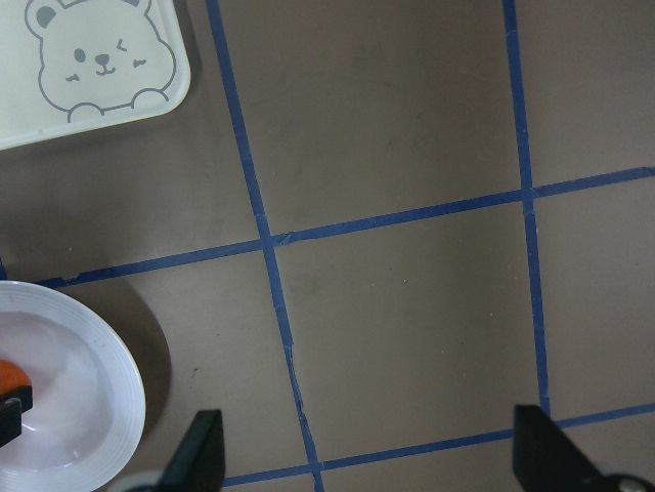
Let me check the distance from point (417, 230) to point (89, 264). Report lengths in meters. Approximately 0.300 meters.
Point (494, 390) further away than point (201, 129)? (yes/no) Yes
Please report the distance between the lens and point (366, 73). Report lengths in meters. The camera is 0.398 meters from point (366, 73).
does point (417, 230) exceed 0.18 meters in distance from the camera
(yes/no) Yes
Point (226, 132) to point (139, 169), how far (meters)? Just about 0.083 meters.
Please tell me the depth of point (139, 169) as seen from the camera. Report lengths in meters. Roughly 0.415 meters.
